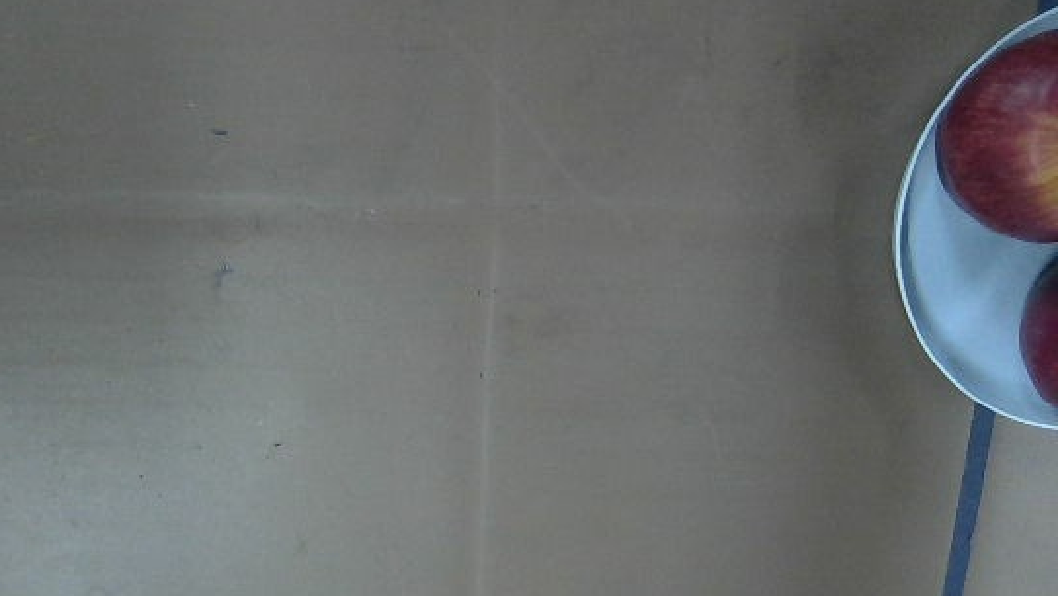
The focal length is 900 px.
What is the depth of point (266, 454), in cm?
42.5
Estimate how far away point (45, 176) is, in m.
0.397
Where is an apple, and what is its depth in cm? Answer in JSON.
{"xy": [1000, 124], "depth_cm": 33.1}
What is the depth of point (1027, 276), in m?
0.400
